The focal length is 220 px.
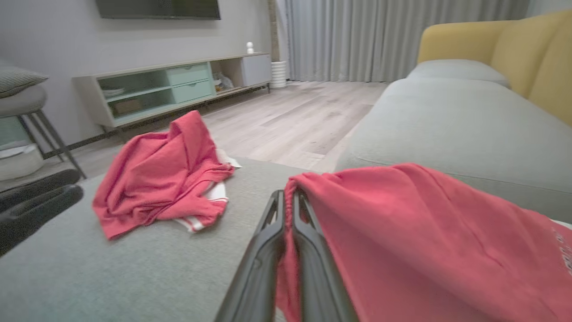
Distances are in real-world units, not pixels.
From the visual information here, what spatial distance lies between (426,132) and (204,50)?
2.60m

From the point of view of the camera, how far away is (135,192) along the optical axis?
0.28m

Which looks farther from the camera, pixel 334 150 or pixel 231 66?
pixel 231 66

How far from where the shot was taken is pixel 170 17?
6.417 feet

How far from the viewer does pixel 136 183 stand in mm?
279

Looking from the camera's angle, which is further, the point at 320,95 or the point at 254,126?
the point at 320,95

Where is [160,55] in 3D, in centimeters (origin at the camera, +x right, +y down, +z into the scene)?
(-118.9, -116.6, 203.2)

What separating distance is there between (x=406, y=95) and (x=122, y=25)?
7.257ft

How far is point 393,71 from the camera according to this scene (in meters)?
3.02

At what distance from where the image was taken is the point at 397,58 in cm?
292.7

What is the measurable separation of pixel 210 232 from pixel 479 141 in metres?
0.54

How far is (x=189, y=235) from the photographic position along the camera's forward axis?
24.7 cm

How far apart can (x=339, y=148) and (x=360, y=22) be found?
8.580 feet

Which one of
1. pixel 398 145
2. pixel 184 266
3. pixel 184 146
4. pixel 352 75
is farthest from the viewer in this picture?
pixel 352 75

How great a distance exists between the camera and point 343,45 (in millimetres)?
3186

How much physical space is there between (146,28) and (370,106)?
2121 millimetres

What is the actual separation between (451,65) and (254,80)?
6.488ft

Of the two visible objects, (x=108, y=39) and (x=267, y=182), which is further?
(x=108, y=39)

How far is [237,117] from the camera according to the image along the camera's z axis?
206.9 cm

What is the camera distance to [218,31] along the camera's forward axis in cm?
247.0

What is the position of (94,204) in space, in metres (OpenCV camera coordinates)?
(-0.251, 0.033, 0.281)

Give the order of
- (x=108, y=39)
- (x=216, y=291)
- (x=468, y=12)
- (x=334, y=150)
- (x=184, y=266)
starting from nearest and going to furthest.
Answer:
(x=216, y=291), (x=184, y=266), (x=334, y=150), (x=108, y=39), (x=468, y=12)

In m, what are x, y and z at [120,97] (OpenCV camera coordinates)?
(-1.283, -0.635, 1.669)
